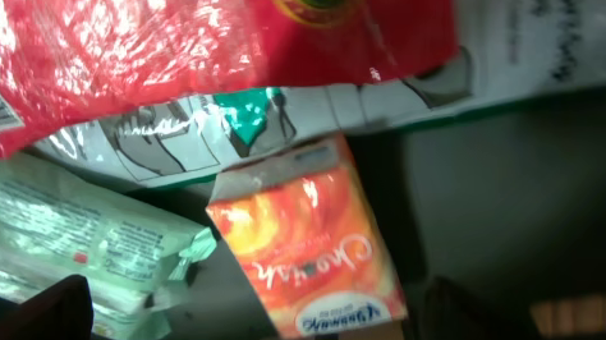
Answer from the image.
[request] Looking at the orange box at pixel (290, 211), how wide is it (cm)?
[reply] 5 centimeters.
